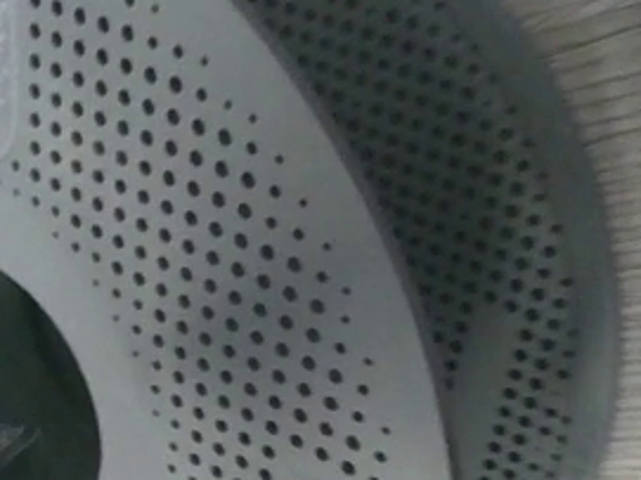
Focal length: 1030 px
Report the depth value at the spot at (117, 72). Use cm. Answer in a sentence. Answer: The spot at (117, 72) sits 14.9 cm from the camera.
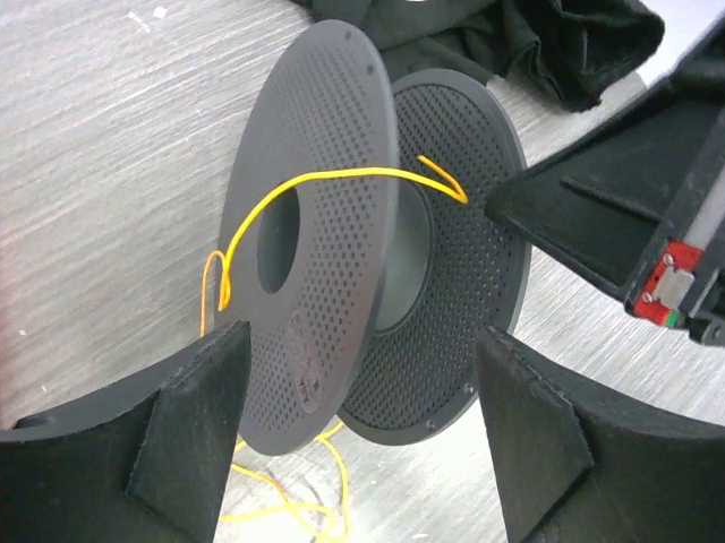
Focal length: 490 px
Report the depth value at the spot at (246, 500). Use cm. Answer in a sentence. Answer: The spot at (246, 500) sits 31.3 cm from the camera.
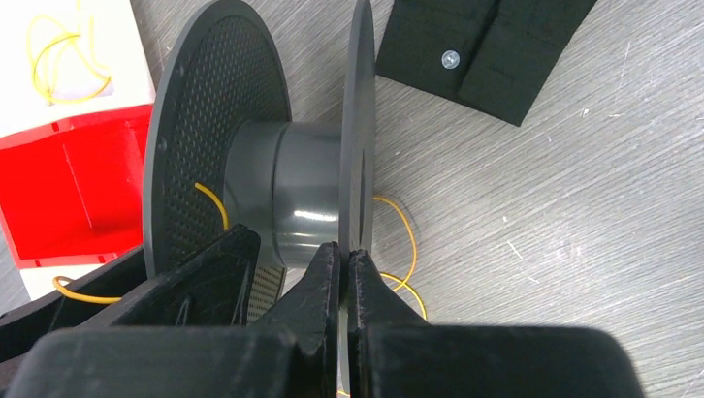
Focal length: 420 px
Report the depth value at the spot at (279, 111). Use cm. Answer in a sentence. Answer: The spot at (279, 111) sits 25.3 cm from the camera.
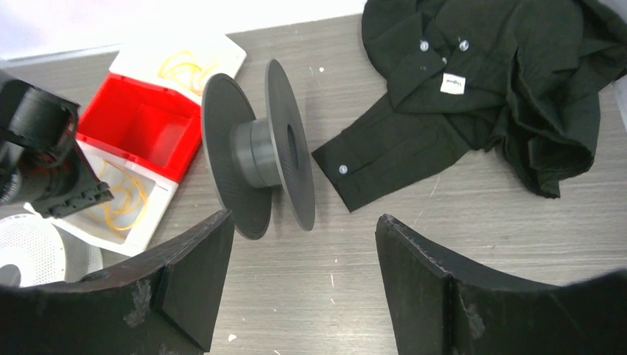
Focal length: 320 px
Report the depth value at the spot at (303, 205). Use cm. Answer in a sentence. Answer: The spot at (303, 205) sits 33.9 cm from the camera.
